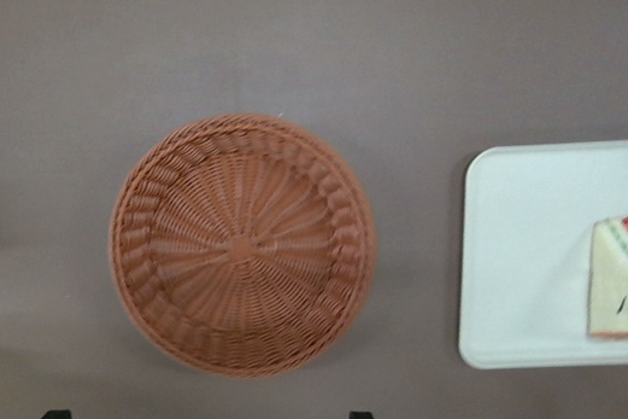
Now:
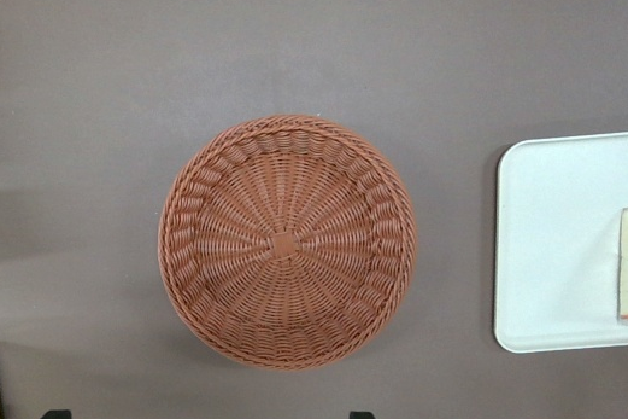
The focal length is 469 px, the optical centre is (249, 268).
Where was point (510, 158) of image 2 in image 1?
[479, 166]
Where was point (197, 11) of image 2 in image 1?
[157, 5]
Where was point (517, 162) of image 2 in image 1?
[486, 170]
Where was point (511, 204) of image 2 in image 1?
[479, 214]
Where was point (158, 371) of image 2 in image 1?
[113, 373]
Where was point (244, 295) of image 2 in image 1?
[200, 298]
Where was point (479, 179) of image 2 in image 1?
[446, 186]
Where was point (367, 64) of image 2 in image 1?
[331, 64]
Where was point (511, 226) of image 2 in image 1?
[479, 236]
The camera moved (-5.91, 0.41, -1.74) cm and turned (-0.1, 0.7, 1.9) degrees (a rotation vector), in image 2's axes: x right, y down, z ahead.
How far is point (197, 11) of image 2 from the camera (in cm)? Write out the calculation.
Match in image 1: (157, 5)
Lens distortion: small
With the camera's turn undone = (157, 5) rotated by (0.1, -0.7, -1.9) degrees = (142, 7)
Disparity in x = 142 - 197 = -55 px
Pixels from centre = 142 - 249 = -107 px
Depth = (focal length * move right - pixels from centre * move ahead) / disparity = (469 * (-5.91) - (-107) * (-1.74)) / (-55) = (-2771.79 - 186.18) / (-55) = -2957.97 / (-55) = 53.8 cm
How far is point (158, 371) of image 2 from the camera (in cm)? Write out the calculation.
Match in image 1: (113, 373)
Lens distortion: small
With the camera's turn undone = (113, 373) rotated by (0.1, -0.7, -1.9) degrees = (110, 377)
Disparity in x = 110 - 158 = -48 px
Pixels from centre = 110 - 249 = -139 px
Depth = (focal length * move right - pixels from centre * move ahead) / disparity = (469 * (-5.91) - (-139) * (-1.74)) / (-48) = (-2771.79 - 241.86) / (-48) = -3013.65 / (-48) = 62.8 cm
